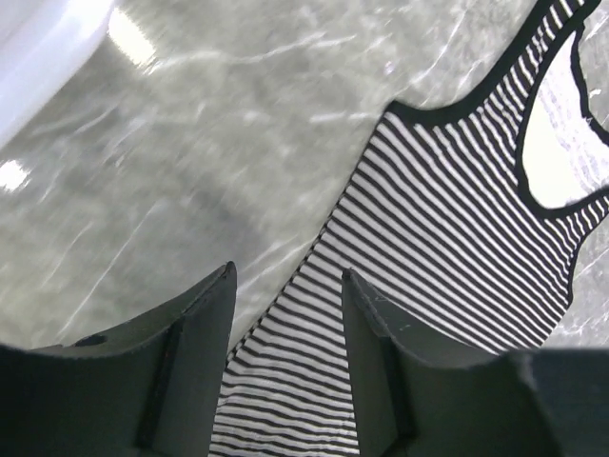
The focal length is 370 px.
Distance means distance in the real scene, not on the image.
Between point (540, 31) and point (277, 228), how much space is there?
270 mm

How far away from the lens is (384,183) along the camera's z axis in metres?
0.282

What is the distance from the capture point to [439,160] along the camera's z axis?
0.299 meters

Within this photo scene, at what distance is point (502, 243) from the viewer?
38.0 cm

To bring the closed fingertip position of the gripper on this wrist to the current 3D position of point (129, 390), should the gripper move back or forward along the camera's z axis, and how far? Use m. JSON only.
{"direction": "back", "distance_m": 0.088}

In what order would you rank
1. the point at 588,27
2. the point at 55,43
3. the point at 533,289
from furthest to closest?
1. the point at 533,289
2. the point at 588,27
3. the point at 55,43

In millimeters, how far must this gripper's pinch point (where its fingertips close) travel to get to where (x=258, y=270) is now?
113

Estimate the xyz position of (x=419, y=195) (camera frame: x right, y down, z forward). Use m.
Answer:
(0.094, -0.029, 0.303)

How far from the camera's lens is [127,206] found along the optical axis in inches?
8.10

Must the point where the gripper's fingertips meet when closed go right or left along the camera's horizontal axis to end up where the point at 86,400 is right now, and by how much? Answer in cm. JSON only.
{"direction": "left", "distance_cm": 2.6}

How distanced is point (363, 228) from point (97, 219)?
7.10 inches

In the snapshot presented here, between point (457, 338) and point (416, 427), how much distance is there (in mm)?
382

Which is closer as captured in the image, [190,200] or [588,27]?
[190,200]

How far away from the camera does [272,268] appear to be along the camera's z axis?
263 millimetres

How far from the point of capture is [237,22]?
198 mm

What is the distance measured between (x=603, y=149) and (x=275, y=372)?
41.9 cm

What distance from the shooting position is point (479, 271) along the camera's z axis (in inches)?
14.88

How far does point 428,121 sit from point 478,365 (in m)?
0.270

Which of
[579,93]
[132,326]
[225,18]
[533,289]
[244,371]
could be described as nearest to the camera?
[132,326]

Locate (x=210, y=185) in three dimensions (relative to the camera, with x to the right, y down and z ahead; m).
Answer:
(-0.055, -0.027, 0.223)

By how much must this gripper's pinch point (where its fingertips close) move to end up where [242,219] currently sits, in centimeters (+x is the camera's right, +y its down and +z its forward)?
(-3.3, -2.5, 9.0)

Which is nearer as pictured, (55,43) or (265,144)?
(55,43)

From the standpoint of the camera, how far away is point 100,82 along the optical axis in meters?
0.180

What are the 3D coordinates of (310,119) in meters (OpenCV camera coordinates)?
(0.005, -0.071, 0.237)

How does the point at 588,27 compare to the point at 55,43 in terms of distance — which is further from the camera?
the point at 588,27

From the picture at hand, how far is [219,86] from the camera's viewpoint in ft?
0.674

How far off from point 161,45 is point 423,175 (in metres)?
0.207
